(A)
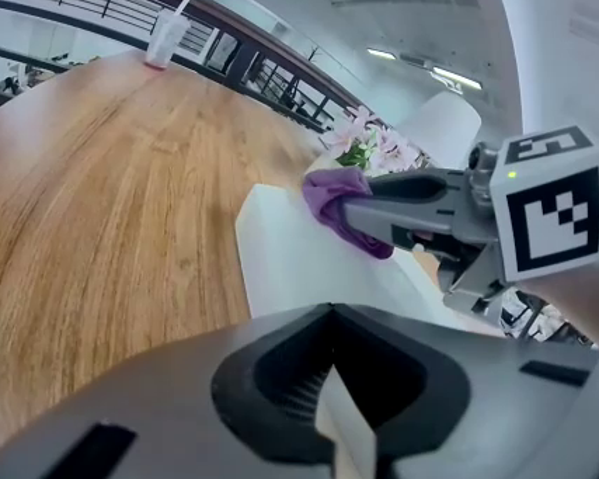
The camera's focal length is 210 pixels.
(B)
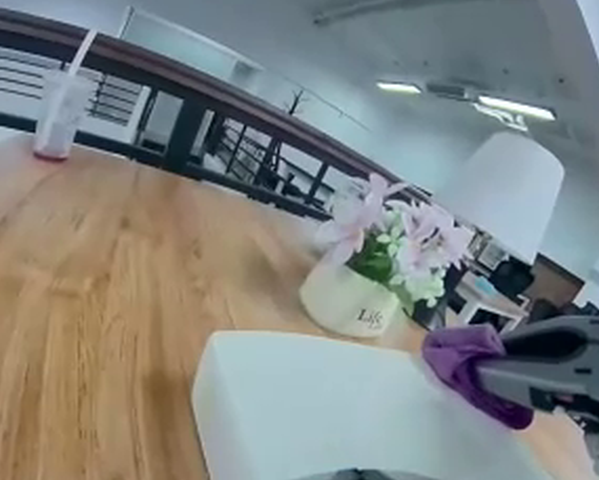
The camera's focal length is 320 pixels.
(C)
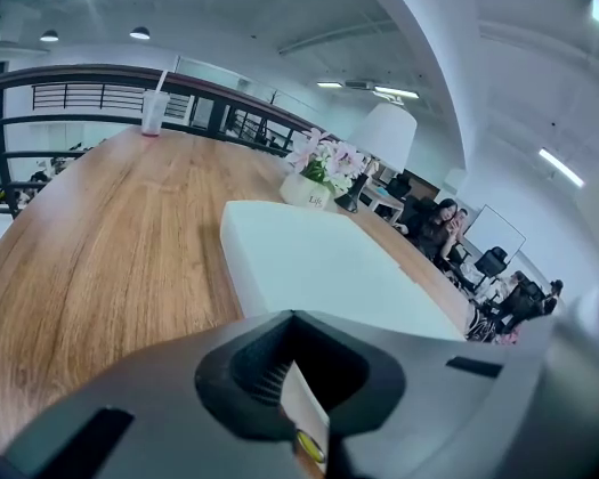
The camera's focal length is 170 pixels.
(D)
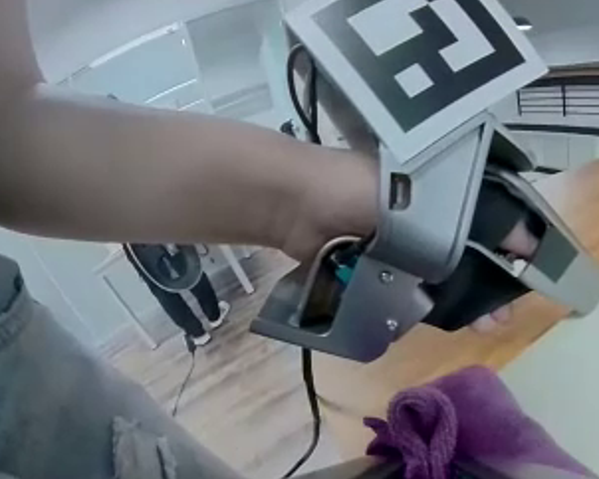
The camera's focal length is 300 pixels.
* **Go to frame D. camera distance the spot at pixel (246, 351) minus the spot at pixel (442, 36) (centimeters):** 197.1
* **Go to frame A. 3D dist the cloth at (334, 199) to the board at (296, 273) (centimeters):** 7.6
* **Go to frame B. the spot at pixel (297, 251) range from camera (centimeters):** 60.8
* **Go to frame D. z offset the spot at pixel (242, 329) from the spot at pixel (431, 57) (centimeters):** 227.2
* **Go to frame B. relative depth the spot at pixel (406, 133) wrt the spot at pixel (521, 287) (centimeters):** 295.2
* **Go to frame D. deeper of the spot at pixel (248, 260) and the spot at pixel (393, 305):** spot at pixel (248, 260)
